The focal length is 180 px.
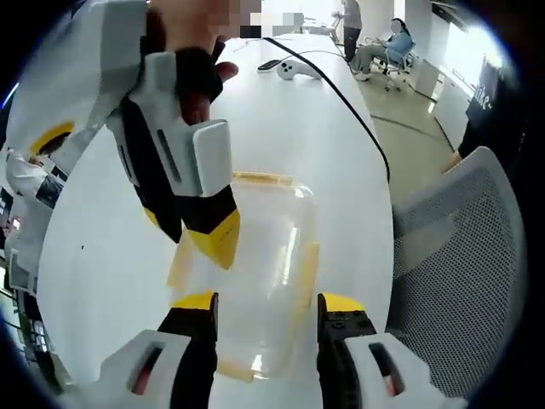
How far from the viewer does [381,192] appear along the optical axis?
23.2 cm

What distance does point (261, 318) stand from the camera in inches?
7.02

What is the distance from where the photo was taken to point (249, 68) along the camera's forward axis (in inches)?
19.73

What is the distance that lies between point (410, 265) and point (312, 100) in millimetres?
384

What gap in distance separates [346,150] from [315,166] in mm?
69

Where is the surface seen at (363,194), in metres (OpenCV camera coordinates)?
(0.133, -0.023, 0.234)

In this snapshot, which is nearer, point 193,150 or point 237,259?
point 193,150

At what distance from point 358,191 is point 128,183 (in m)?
0.45

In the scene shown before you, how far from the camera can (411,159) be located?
1259mm

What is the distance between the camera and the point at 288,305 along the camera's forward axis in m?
0.18

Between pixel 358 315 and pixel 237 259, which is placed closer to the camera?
pixel 358 315

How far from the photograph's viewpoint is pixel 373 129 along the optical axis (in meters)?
0.29

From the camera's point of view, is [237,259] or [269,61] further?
[269,61]

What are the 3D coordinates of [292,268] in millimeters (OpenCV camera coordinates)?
(26, 67, 201)

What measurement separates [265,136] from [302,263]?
22.4 centimetres

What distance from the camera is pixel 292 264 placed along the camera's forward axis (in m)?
0.20

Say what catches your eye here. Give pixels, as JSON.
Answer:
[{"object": "black cable", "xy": [341, 94]}, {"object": "grey mesh chair", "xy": [460, 256]}, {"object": "white table", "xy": [102, 273]}, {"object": "clear plastic container", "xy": [264, 281]}]

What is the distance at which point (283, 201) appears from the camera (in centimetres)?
24.2
